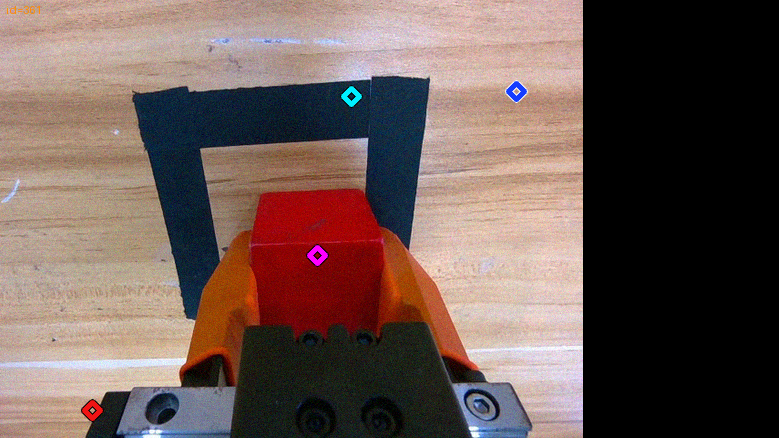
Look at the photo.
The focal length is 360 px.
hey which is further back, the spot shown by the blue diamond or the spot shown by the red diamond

the spot shown by the red diamond

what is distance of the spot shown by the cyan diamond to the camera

0.124 m

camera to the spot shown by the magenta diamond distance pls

0.109 m

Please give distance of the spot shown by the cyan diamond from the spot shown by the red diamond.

0.220 m

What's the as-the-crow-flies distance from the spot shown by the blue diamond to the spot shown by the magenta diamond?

0.090 m

